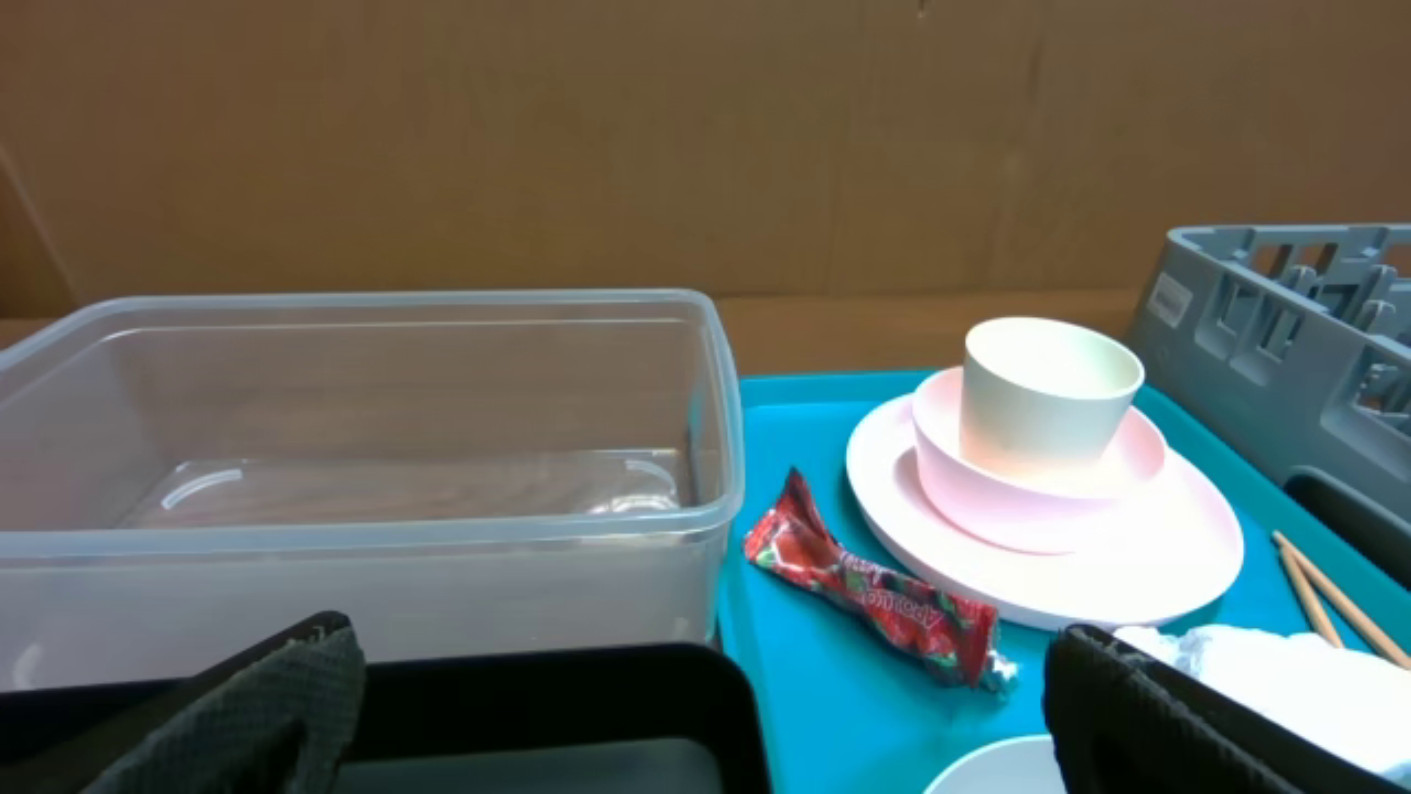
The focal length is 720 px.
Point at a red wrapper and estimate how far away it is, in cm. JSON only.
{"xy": [938, 625], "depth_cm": 27.2}
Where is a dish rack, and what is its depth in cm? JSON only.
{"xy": [1271, 323], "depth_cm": 39.2}
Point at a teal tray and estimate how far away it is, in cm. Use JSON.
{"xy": [869, 728], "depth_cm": 26.5}
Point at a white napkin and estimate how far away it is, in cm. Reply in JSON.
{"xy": [1330, 691], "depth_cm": 23.9}
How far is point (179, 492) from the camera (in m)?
0.381
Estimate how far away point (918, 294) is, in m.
0.627
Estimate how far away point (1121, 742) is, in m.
0.080
